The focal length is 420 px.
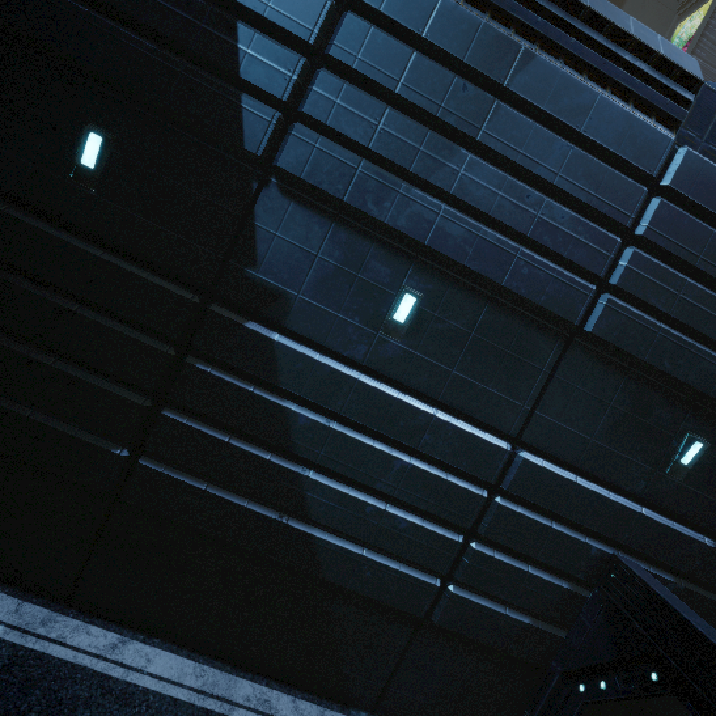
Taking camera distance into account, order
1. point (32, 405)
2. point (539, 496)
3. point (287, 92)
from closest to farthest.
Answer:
1. point (287, 92)
2. point (32, 405)
3. point (539, 496)

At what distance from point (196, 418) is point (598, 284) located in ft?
24.6

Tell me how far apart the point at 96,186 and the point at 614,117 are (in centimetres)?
850

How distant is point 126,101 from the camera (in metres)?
6.44

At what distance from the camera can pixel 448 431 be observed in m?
7.36

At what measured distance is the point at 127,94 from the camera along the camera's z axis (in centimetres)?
637

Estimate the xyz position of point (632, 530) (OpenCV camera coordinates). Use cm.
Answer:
(519, 325, 790)

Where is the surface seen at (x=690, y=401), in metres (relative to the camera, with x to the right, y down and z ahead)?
(6.30, 0.81, 7.85)

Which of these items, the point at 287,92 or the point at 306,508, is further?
the point at 306,508

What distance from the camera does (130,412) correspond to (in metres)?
6.92

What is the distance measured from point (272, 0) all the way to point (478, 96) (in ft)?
11.3

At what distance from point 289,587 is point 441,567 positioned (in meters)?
2.79

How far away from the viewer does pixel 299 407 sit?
7.17m

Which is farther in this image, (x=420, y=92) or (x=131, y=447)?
(x=131, y=447)

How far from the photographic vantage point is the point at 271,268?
696 centimetres

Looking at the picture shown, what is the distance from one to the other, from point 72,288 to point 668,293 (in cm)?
997

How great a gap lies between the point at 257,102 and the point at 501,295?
16.6 ft

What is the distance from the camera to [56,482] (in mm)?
7215

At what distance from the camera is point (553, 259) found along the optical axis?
723 cm

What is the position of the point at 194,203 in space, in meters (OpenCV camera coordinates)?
(-2.63, -2.50, 6.73)

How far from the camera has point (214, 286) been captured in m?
7.14

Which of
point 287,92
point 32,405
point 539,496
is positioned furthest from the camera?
point 539,496

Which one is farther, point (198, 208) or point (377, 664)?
point (377, 664)
